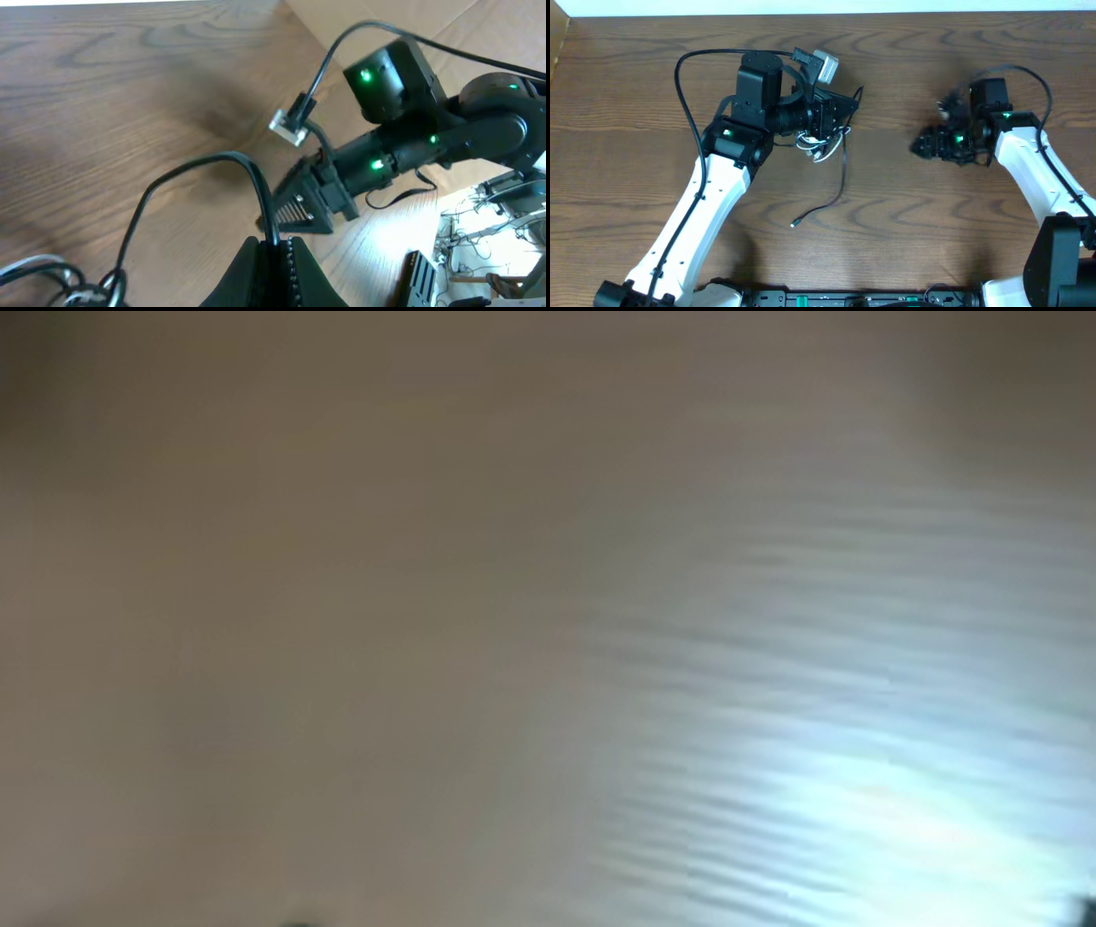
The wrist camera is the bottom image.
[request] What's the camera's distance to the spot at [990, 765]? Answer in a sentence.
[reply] I'd say 156 millimetres.
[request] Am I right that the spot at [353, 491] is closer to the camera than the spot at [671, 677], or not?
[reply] No.
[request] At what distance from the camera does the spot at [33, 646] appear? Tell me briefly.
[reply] Close to 301 millimetres.
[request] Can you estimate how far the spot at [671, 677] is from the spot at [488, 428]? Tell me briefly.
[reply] Around 58 millimetres.
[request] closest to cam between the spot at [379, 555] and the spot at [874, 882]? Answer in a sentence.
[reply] That's the spot at [874, 882].
